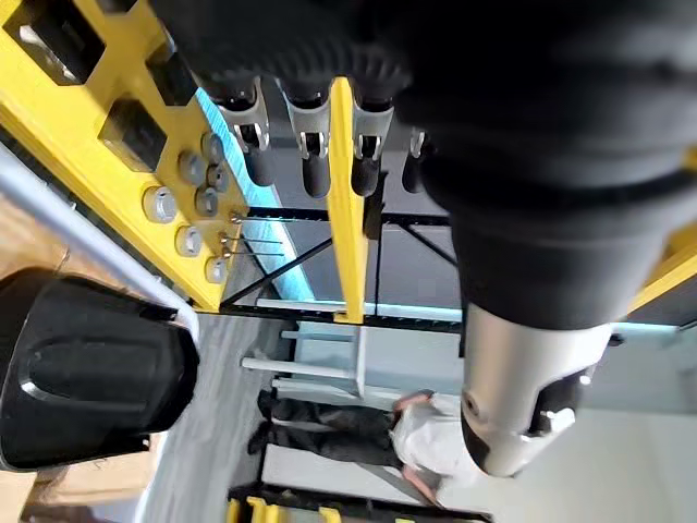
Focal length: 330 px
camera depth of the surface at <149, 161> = 0.708 meters.
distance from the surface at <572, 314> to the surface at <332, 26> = 0.086 meters.
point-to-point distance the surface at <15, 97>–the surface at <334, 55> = 0.670 meters.
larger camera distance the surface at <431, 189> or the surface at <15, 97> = The surface at <15, 97>.
